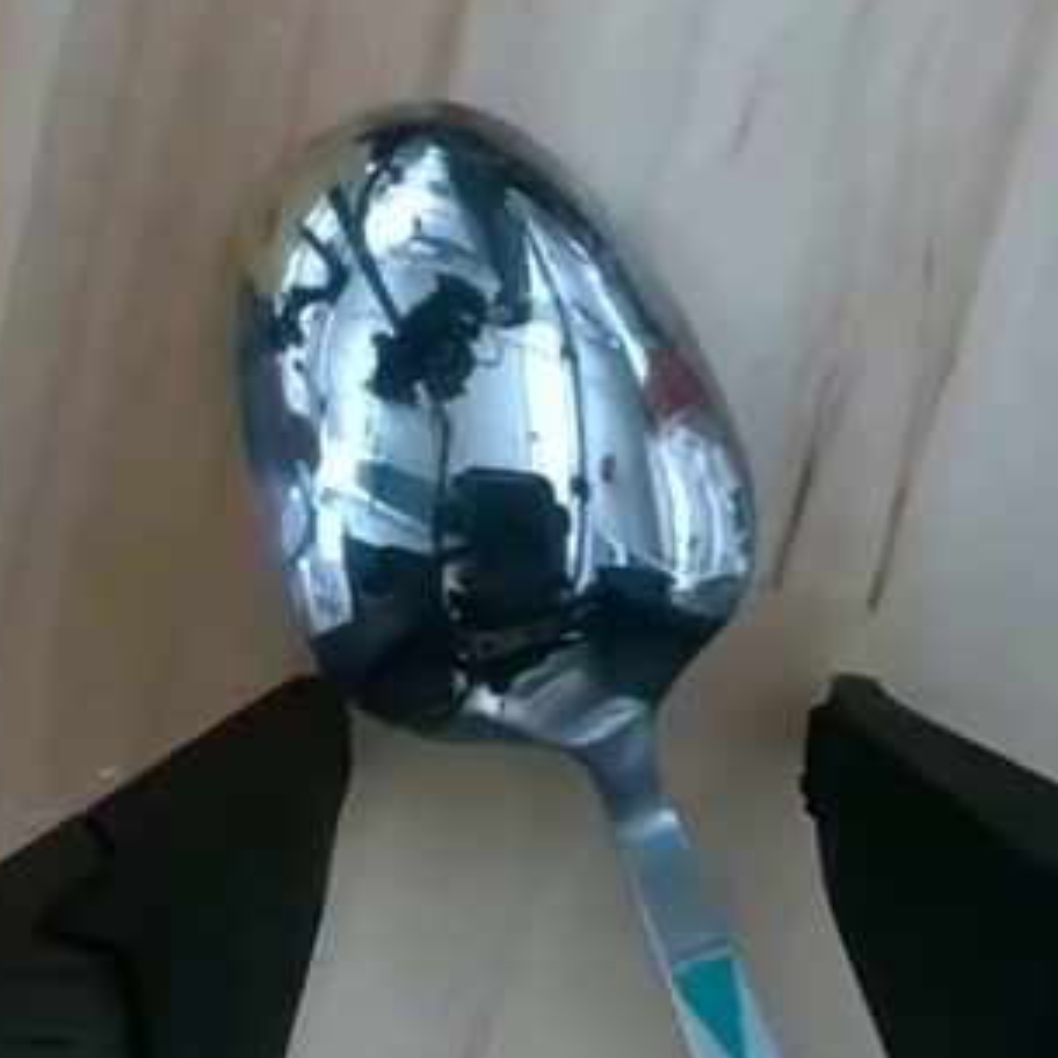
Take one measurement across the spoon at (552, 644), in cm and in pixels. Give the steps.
Actual span: about 3.4 cm
Edges: (347, 693), (743, 599)
Apparent span = sqrt((743 - 347)^2 + (693 - 599)^2) = 407 px
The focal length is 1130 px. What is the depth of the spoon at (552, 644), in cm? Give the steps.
Depth = focal length * actual span / apparent span = 1130 * 3.4 / 407 = 9.4 cm
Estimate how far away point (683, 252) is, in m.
0.103
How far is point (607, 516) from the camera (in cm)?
9.2
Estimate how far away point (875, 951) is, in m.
0.090
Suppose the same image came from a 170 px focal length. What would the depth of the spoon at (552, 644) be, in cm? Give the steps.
Depth = focal length * actual span / apparent span = 170 * 3.4 / 407 = 1.4 cm
